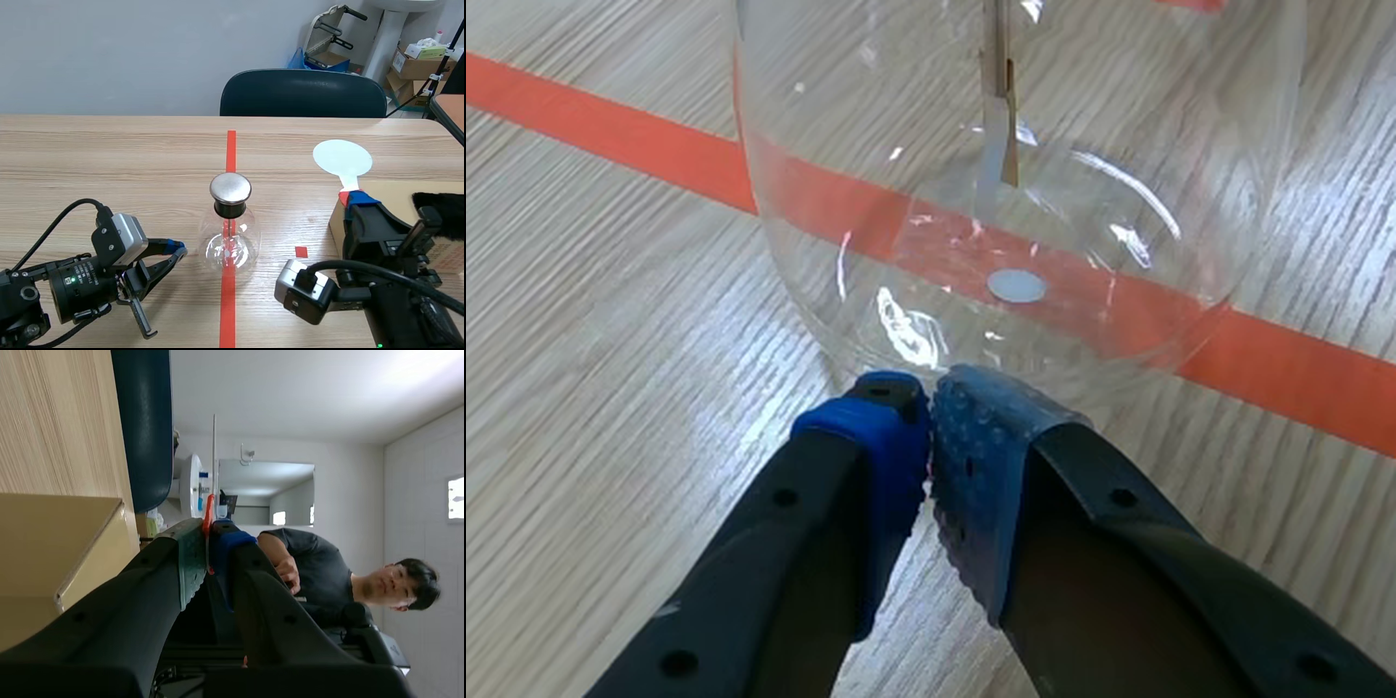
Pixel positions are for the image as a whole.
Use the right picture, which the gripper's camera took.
Distance of point [783, 644] from the lens?
[A] 3.9 centimetres
[B] 14.0 centimetres
[C] 7.3 centimetres
C

Work out how far point [1193, 222] is from the camera's viewpoint.
[A] 11.5 centimetres
[B] 32.4 centimetres
[C] 19.3 centimetres
[D] 6.8 centimetres
C

Estimate depth: point [777, 255].
[A] 70.5 centimetres
[B] 20.2 centimetres
[C] 46.5 centimetres
[D] 30.6 centimetres
B

